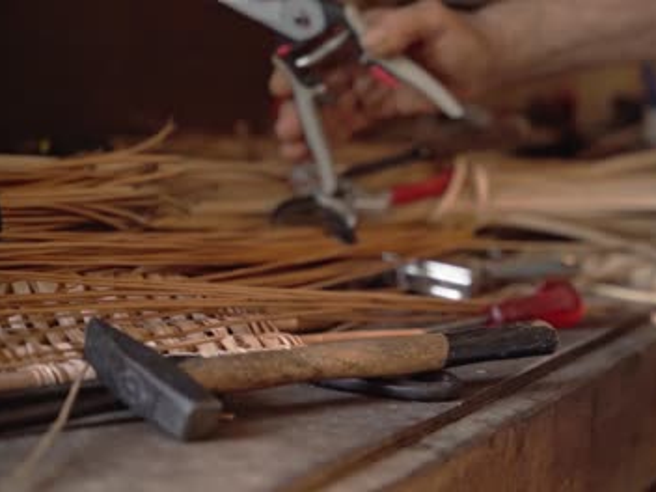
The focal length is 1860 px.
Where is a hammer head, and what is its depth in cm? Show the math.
Pixel: (151, 384)
Endpoints: (86, 334), (213, 429)
Size in the image = sqrt((213 - 86)^2 + (429 - 334)^2) = 159 px
Real size ≈ 9.0 cm
Depth = focal length * real size / size in the image = 1860 * 9.0 / 159 = 105.3 cm
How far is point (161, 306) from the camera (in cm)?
123.7
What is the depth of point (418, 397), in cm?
117.1
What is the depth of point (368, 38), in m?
1.562
